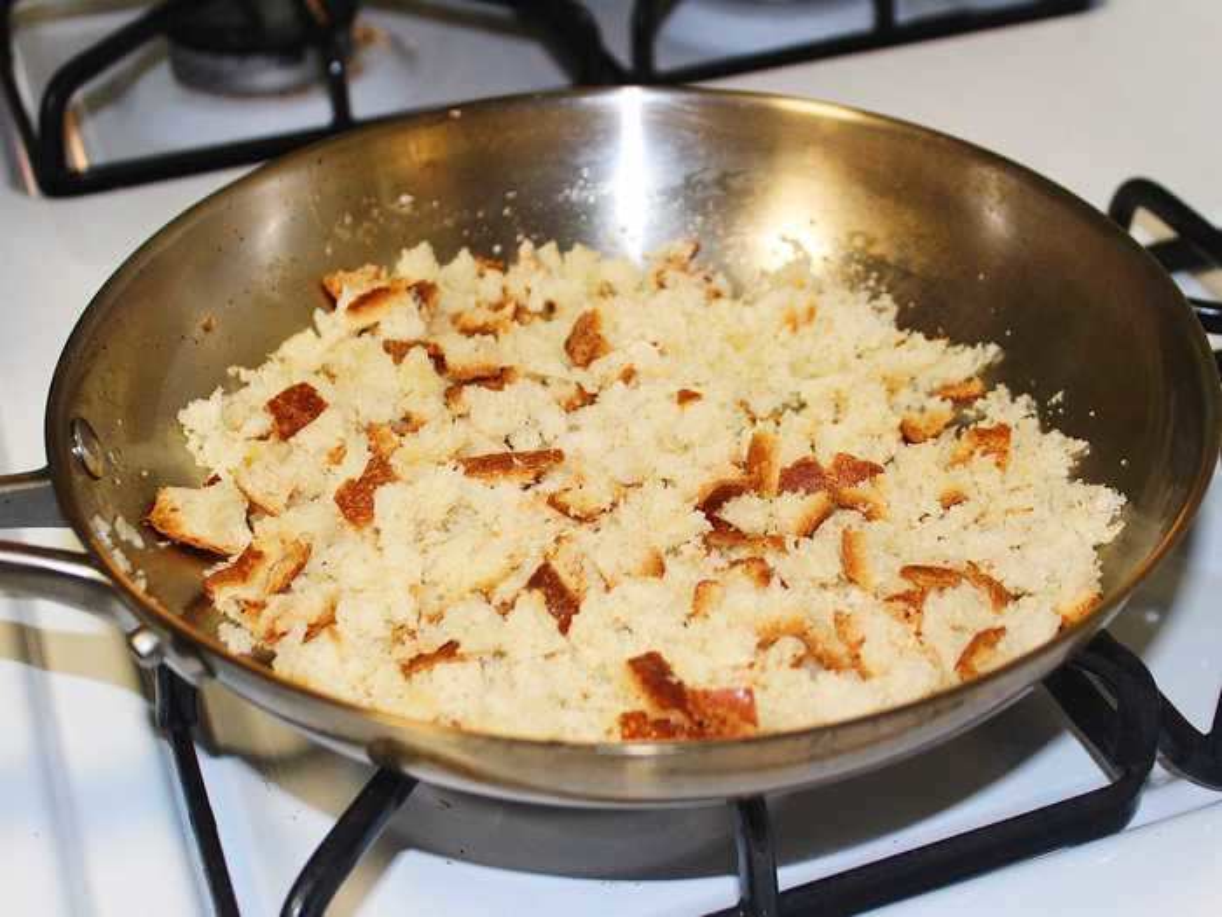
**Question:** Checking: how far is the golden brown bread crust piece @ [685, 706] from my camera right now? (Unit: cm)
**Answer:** 48.5

